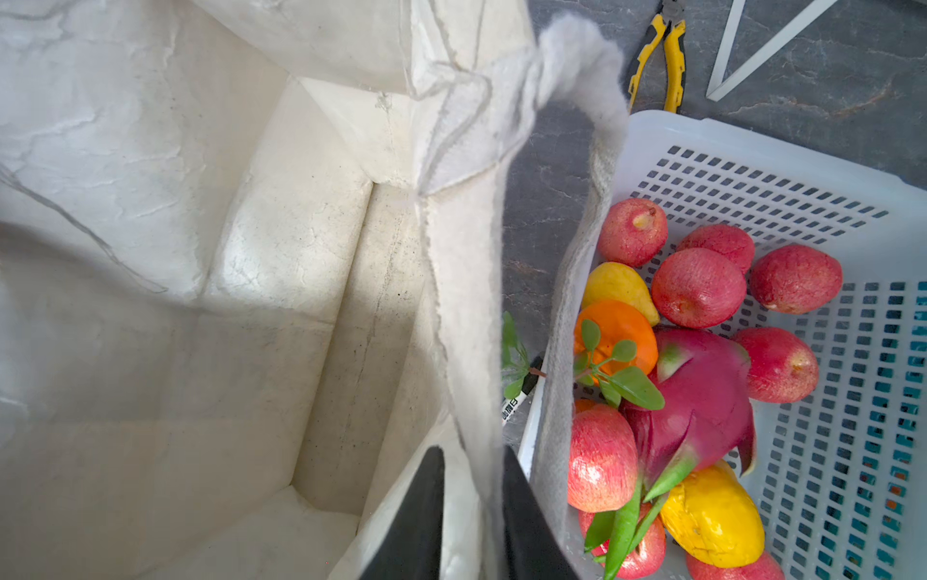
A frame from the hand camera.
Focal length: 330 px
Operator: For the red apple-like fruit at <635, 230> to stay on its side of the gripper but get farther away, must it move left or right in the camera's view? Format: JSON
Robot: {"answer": "right"}
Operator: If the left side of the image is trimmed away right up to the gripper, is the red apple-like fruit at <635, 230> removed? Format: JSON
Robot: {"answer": "no"}
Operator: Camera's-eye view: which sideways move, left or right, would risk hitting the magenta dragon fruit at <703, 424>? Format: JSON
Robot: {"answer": "right"}
